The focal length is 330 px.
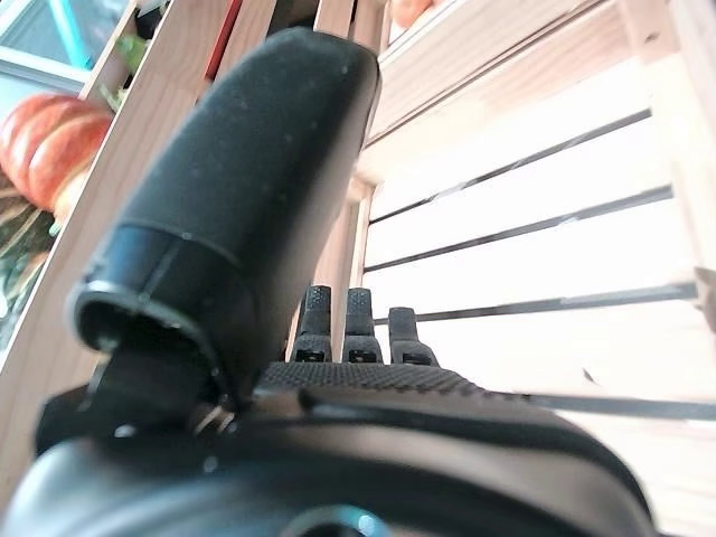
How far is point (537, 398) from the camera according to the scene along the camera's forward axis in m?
0.272

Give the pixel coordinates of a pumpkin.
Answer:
(45, 134)

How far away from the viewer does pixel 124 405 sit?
52 mm
